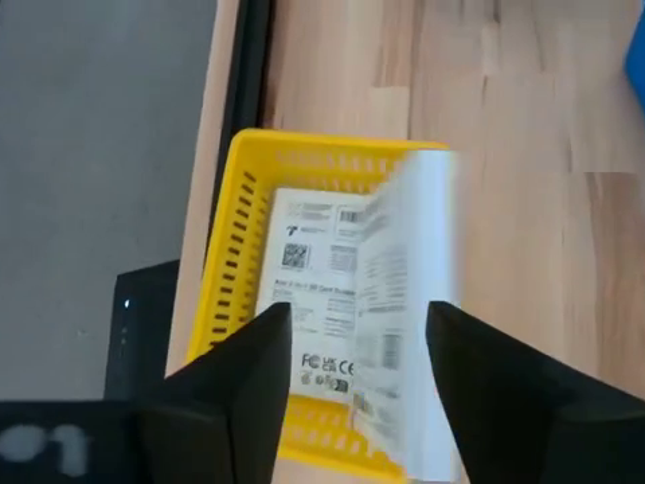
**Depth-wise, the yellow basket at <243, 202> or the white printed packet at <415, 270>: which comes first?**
The white printed packet.

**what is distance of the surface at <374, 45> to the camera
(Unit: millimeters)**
286 millimeters.

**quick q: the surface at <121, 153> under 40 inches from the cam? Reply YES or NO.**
NO.

